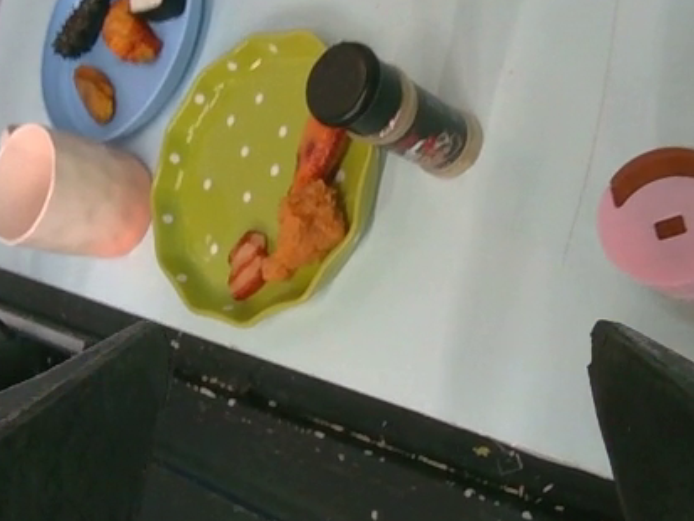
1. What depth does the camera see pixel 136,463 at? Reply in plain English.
The depth is 5.2 in.
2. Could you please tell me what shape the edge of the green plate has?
The green plate is roundish with a wavy, scalloped edge.
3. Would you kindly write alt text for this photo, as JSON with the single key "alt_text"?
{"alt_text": "A pale tabletop seen from above at an angle, with plates of food, a dark-capped shaker bottle, a pink cup and a pink-topped container, and dark gripper fingers at the lower edges."}
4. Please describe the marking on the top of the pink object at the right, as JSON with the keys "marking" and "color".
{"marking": "a small rectangle near the middle and a curved band along the edge", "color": "brown"}
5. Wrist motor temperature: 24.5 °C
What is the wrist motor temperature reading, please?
24.5 °C
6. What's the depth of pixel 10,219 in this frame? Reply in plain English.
21.3 in or so.
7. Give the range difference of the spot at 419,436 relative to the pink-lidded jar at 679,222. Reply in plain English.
Looks like 6.8 in.
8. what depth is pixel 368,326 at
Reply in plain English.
16.8 in.
